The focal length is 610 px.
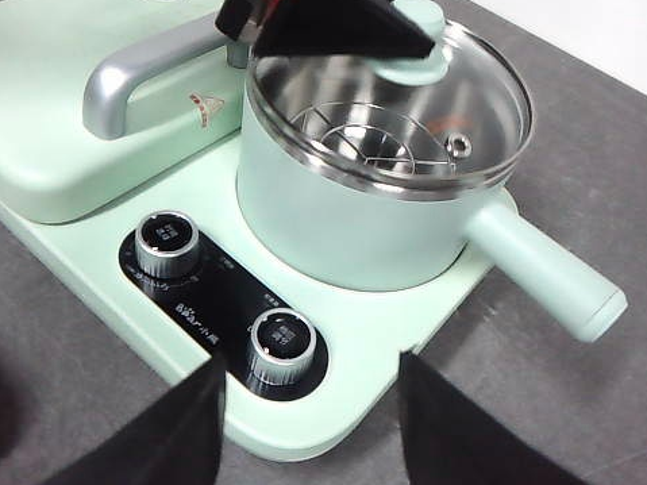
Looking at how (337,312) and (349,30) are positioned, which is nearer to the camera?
(349,30)

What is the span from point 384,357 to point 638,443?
18.3 cm

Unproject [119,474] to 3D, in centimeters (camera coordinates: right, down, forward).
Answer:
(-2.6, 3.0, 7.9)

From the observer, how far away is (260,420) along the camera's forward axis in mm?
290

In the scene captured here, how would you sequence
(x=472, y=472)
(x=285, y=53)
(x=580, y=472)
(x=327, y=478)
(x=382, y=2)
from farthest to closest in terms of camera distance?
1. (x=580, y=472)
2. (x=327, y=478)
3. (x=285, y=53)
4. (x=382, y=2)
5. (x=472, y=472)

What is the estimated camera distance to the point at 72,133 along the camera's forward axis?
1.102 feet

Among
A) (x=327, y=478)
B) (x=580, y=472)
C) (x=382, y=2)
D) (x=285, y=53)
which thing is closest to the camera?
(x=382, y=2)

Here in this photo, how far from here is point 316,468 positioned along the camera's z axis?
33.6 centimetres

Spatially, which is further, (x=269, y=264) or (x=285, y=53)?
(x=269, y=264)

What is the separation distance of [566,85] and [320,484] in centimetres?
49.1

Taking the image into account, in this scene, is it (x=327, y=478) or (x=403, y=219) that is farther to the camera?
(x=327, y=478)

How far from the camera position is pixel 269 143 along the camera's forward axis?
30.6cm

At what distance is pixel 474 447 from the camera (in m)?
0.09

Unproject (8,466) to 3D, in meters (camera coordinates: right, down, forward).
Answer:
(-0.158, 0.113, 0.307)

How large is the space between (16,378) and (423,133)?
0.27m

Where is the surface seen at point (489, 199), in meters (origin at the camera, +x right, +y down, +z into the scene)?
(0.085, -0.022, 0.314)

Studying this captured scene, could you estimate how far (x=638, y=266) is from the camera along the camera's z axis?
19.08 inches

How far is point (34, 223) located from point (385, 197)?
0.639 feet

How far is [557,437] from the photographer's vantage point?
37.7 centimetres

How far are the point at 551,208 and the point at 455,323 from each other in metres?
0.16

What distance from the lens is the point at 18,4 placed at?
1.339 ft

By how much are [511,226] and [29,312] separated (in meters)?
0.28

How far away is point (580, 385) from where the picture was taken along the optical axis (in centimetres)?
40.4
